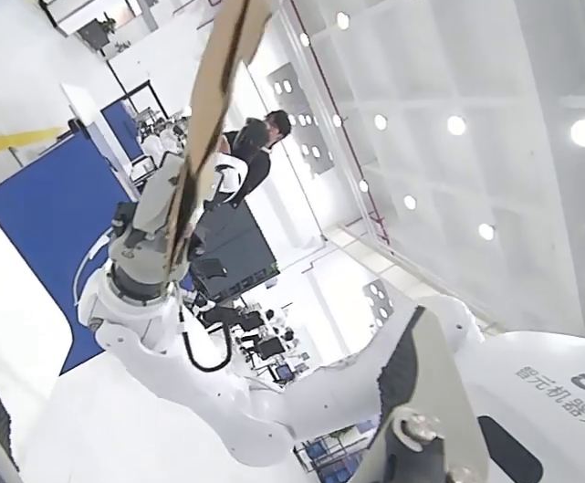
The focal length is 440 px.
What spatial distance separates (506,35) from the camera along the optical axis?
17.730 feet

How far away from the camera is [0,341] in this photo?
479mm

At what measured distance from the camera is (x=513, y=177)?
20.385 ft

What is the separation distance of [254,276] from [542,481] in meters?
5.585

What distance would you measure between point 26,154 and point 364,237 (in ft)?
20.107

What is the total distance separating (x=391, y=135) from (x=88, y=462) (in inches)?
276.25

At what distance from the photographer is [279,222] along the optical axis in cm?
732.1

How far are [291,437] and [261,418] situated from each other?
0.202 feet

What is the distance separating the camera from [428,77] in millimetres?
6594

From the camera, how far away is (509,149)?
6048mm

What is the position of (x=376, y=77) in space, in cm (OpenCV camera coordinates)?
(123.8, -250.0, 743.9)

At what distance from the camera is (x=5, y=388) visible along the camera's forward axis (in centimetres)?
44.3

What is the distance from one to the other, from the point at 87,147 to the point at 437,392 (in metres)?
1.218

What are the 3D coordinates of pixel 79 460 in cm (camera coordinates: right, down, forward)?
(-88.5, 93.5, 163.0)

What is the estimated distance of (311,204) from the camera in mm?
7883

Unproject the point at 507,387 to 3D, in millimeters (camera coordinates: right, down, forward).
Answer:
(175, 120, 390)

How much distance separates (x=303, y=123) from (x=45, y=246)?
7113 millimetres

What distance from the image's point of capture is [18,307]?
0.563 meters
